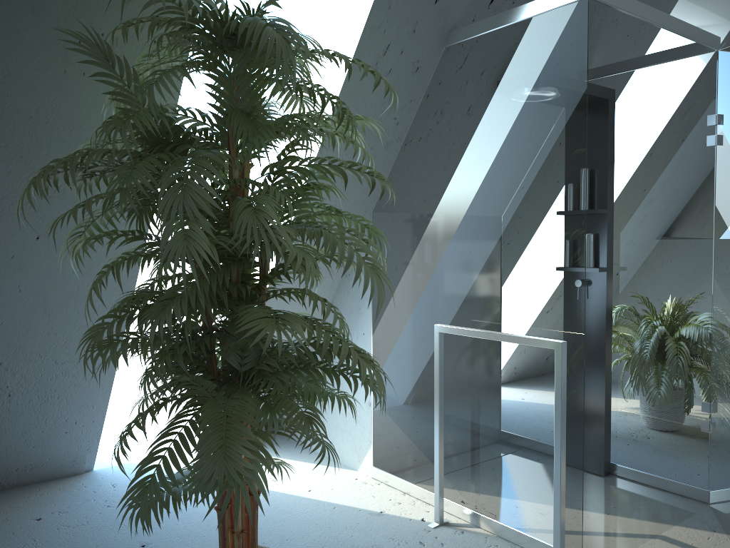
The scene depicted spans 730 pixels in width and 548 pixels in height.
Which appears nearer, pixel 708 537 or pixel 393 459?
pixel 708 537

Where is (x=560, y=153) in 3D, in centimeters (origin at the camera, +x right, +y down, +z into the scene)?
(71, -44, 231)

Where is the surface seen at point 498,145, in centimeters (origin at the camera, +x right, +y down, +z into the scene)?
(54, -52, 254)

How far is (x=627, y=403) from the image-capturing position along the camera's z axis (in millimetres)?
3211

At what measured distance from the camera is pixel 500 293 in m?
2.55

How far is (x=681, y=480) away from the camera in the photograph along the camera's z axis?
9.87 feet

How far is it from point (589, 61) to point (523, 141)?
121 cm

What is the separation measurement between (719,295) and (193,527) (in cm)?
248

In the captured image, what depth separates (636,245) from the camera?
314cm

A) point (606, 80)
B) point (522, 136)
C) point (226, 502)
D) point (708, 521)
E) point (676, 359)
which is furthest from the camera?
point (606, 80)

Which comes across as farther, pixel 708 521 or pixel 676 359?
pixel 676 359

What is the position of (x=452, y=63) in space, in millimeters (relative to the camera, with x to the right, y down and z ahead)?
(376, -903, 2720)

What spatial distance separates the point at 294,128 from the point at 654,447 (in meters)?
2.47

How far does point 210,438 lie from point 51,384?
5.89 ft

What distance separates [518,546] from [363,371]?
4.71 feet

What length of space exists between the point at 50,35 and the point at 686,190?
2680 mm

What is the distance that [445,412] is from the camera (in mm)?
2822

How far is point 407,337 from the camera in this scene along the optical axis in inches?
118

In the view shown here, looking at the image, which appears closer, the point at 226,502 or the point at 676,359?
the point at 226,502

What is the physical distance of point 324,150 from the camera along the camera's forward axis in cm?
279

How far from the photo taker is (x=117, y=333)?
62.4 inches

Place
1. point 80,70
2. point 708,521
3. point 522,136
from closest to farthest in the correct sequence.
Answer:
point 80,70
point 522,136
point 708,521

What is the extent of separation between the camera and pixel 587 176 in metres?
3.23
